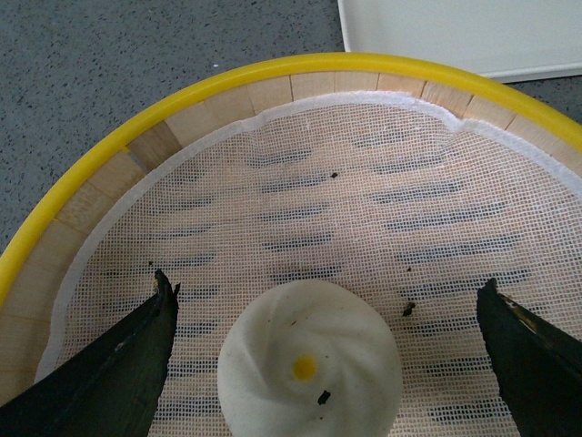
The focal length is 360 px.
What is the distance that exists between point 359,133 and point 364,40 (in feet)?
0.339

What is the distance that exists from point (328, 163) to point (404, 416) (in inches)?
3.92

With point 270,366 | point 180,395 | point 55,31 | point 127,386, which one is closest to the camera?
point 127,386

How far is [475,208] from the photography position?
14.4cm

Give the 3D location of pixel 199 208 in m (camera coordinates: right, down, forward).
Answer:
(-0.039, -0.006, 0.155)

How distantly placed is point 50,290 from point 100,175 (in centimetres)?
4.5

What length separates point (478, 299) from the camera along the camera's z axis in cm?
10.0

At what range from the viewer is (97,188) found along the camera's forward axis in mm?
133

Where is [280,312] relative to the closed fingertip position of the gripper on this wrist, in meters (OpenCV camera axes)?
(-0.012, 0.005, 0.008)

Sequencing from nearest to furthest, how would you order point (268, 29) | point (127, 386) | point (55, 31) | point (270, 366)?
point (127, 386) → point (270, 366) → point (268, 29) → point (55, 31)

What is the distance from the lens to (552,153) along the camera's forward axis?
12.2 cm

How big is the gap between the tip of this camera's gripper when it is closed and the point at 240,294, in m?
0.049

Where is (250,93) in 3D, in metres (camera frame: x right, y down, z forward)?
(-0.016, -0.050, 0.140)

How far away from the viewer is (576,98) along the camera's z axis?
0.639 ft

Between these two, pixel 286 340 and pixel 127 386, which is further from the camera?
pixel 286 340

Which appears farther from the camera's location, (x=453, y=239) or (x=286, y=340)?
(x=453, y=239)

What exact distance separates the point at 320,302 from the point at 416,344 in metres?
0.043

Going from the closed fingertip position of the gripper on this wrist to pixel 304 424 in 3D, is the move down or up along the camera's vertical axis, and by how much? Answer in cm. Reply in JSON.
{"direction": "down", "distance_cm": 3.1}

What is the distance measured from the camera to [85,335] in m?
0.135

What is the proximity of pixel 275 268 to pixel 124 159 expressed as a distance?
0.070m

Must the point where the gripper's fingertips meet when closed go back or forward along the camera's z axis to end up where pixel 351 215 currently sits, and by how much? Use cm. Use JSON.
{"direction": "forward", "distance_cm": 4.7}

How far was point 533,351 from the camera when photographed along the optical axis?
0.256ft

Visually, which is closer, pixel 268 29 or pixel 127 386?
pixel 127 386

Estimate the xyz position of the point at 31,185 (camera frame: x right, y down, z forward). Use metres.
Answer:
(-0.148, -0.022, 0.206)

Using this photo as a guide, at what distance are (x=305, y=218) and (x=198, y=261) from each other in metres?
0.047

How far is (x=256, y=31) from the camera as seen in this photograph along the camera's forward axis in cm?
23.4

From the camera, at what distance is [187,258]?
148mm
